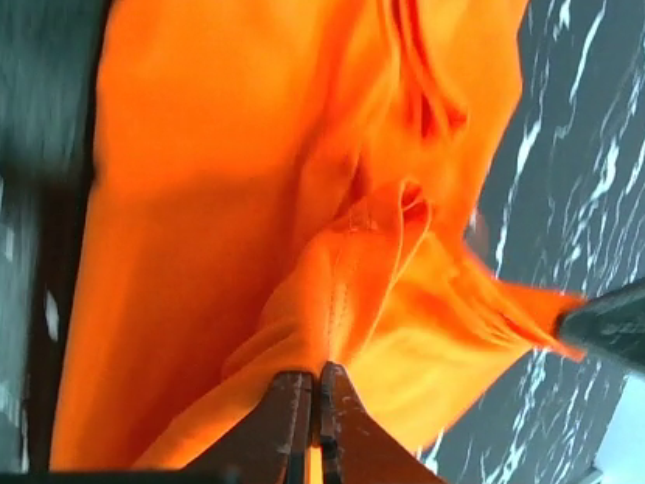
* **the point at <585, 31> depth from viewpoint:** 34.7cm
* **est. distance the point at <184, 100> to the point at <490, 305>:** 14.8cm
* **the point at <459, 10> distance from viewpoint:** 24.5cm
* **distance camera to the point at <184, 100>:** 18.6cm
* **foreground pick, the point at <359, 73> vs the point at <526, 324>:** the point at <359, 73>
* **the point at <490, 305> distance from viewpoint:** 25.3cm
